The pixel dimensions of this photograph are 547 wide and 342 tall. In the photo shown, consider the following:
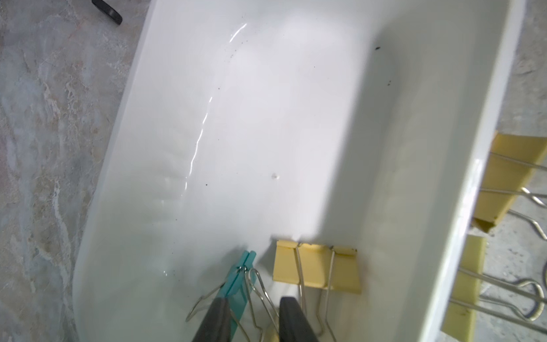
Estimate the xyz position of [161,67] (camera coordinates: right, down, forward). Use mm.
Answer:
(-71, -60, 136)

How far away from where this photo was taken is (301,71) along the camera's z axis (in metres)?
0.169

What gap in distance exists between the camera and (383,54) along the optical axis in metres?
0.161

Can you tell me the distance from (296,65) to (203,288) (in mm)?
170

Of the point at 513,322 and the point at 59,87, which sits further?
the point at 59,87

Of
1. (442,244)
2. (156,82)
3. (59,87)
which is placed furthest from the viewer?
(59,87)

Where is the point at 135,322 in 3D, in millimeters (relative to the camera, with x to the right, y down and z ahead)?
(-86, 88, 126)

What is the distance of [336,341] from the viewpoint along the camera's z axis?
0.460ft

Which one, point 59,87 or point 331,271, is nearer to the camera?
point 331,271

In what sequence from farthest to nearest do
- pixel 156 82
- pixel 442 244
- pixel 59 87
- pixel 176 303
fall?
pixel 59 87
pixel 176 303
pixel 156 82
pixel 442 244

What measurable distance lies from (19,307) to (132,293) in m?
0.167

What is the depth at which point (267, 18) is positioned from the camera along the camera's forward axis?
0.553ft

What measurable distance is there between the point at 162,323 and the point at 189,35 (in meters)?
0.184

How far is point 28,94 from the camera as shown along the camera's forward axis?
213 millimetres

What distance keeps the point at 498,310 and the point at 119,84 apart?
318mm

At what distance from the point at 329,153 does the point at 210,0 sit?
0.408ft

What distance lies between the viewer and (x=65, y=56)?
0.693ft

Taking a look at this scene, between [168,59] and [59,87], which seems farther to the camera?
[59,87]

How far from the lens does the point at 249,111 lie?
0.560 feet

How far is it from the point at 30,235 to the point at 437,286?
1.038 ft

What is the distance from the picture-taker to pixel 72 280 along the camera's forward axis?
180 millimetres

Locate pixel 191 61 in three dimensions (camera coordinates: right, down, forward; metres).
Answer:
(-0.059, -0.072, 0.157)

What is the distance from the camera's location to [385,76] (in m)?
0.160
